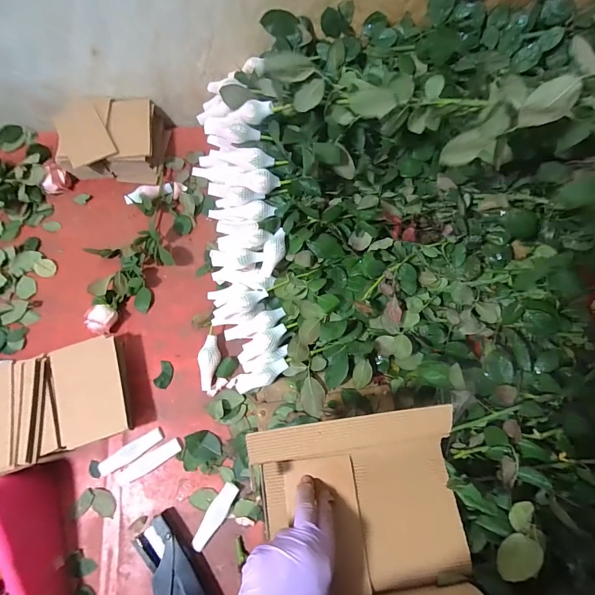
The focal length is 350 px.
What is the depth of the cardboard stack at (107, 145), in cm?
67.2
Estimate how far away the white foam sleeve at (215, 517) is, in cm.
47.8
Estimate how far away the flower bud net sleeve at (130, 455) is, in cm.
50.9
